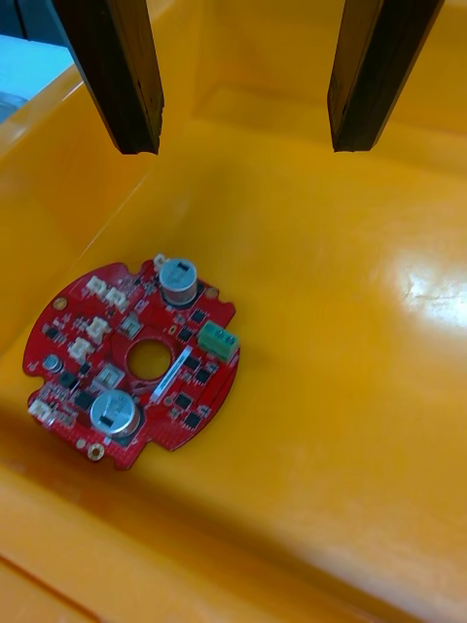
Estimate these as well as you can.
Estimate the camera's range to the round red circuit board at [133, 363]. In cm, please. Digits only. 16.8
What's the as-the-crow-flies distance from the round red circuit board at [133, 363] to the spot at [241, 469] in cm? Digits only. 6.5
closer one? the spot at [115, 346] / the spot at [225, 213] spot at [115, 346]
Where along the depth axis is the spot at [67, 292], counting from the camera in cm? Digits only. 17.6
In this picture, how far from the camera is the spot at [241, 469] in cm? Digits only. 15.0
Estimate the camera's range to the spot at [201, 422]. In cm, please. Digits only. 15.7
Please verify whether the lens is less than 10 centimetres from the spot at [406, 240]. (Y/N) N
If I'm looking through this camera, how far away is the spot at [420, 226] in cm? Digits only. 20.5
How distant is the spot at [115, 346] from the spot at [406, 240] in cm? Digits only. 15.5
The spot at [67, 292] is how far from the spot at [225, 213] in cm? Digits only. 9.5
